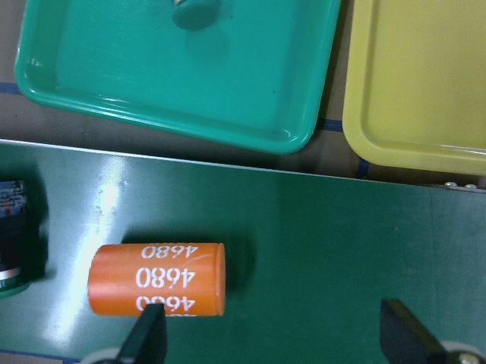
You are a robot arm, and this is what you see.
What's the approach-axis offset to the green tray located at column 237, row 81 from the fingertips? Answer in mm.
163

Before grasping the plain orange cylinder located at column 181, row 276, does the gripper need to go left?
Yep.

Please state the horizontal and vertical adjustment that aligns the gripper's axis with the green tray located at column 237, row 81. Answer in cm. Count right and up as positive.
[-1.9, 12.8]

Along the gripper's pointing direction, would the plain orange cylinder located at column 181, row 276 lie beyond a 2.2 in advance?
Nope.

